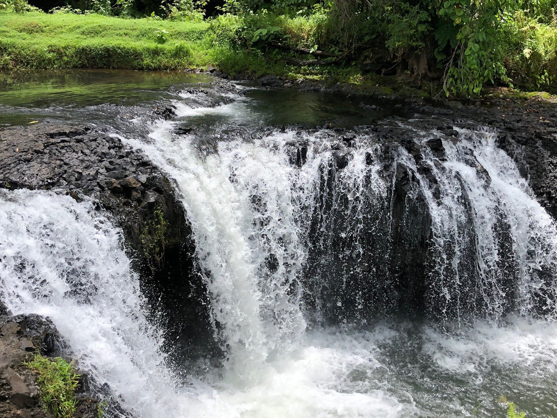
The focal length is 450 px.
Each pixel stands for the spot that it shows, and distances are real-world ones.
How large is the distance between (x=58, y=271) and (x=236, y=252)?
2.22 m

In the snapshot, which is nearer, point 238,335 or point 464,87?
point 238,335

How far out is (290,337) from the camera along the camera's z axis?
19.7 feet

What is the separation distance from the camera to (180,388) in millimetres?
5153

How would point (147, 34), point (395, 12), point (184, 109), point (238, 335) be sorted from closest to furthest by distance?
point (238, 335) < point (184, 109) < point (395, 12) < point (147, 34)

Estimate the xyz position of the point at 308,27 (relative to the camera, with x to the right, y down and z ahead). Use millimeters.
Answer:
(885, -5346, 13242)

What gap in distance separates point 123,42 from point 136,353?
453 inches

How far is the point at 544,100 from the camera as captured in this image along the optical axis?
9551 millimetres

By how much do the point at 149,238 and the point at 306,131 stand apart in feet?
10.8

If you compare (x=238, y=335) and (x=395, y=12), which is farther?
(x=395, y=12)

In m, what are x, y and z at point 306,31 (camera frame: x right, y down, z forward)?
(0.83, -5.26, 13.29)

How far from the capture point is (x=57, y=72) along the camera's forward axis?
12.3 metres

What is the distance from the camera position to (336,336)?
6277 millimetres

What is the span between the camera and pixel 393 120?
8717 mm

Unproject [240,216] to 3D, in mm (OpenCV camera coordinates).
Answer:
(-526, 103, 6172)

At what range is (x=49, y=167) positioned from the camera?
5.43m

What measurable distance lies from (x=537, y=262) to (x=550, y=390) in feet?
7.13

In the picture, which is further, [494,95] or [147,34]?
[147,34]

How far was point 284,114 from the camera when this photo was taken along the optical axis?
8.96 m

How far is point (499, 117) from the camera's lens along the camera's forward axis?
8669 mm

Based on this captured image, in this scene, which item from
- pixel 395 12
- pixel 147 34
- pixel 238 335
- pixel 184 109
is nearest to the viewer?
pixel 238 335

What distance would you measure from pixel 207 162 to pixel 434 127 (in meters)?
4.26

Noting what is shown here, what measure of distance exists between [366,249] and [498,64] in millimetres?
5808
